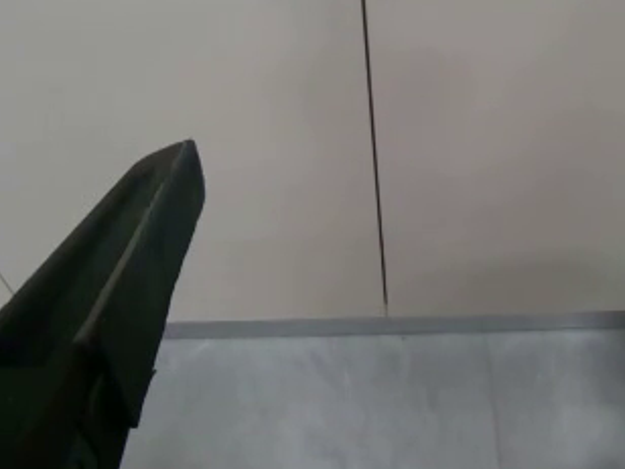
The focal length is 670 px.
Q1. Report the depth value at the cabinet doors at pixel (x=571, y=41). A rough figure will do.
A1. Its depth is about 47 cm.

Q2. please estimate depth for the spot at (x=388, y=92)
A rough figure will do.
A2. About 51 cm.

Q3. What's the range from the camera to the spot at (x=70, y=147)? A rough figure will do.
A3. I'd estimate 57 cm.

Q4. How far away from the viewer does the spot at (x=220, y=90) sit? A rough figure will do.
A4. About 52 cm.

